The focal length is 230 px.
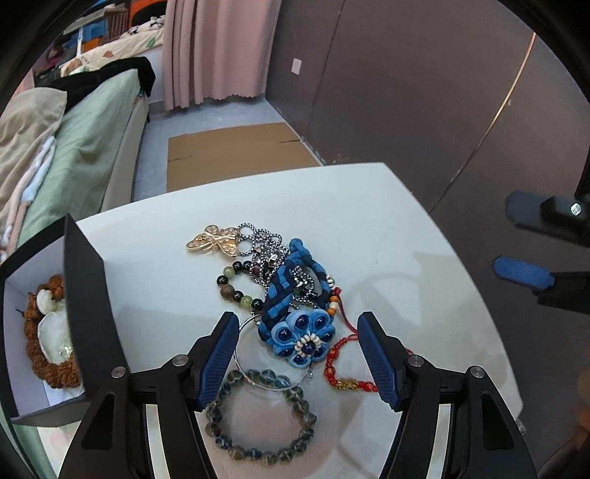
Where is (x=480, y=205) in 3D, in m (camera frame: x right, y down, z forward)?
(0.441, -0.121, 0.403)

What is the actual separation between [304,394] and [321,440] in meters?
0.033

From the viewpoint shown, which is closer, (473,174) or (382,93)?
(473,174)

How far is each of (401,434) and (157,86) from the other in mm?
1622

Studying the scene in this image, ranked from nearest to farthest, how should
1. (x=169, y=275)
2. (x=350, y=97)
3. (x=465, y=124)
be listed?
(x=169, y=275) → (x=465, y=124) → (x=350, y=97)

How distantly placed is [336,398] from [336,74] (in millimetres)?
1005

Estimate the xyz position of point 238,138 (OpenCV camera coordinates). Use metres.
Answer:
(-0.292, -0.588, 1.003)

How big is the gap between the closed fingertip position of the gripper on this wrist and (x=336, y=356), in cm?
4.0

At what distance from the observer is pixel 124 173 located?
521 mm

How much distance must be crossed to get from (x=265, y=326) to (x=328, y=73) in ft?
3.361

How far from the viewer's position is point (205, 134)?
994 mm

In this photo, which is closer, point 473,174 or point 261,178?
point 261,178

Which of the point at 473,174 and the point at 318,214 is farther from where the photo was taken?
the point at 473,174

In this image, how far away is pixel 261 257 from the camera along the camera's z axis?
0.522 feet

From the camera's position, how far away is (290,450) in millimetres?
95

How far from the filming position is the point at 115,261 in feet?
0.454

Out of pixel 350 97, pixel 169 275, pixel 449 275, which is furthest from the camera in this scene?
pixel 350 97

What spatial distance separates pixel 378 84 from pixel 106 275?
32.34 inches

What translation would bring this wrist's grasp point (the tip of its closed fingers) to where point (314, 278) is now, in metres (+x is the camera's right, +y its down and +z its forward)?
(0.012, -0.020, 0.023)

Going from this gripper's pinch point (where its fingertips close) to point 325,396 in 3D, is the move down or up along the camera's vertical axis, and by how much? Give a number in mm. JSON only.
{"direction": "down", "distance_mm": 52}

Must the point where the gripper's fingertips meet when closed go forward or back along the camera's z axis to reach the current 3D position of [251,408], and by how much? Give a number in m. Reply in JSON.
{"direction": "back", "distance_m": 0.021}

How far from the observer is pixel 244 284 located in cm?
15.3

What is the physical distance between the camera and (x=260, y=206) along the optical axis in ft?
0.630

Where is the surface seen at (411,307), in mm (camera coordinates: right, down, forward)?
(93, 41, 163)

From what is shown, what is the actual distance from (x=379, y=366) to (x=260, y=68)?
5.257ft

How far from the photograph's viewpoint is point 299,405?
112 mm

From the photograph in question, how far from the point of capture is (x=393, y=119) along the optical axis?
56.1 centimetres
